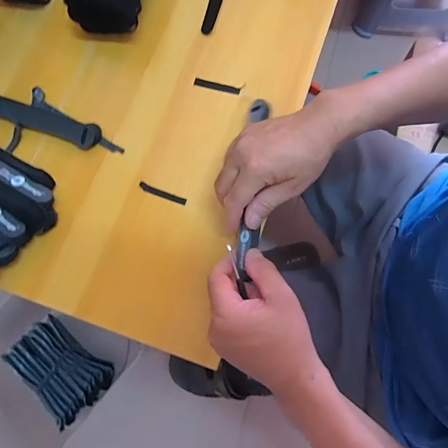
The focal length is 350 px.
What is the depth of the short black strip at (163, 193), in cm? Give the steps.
Endpoints: (139, 184), (186, 203)
Physical size ≈ 6.0 cm
Size in the image = √((186 − 139)² + (203 − 184)²) = 51 px
Depth = focal length × physical size / size in the image = 350 × 6.0 / 51 = 41.2 cm
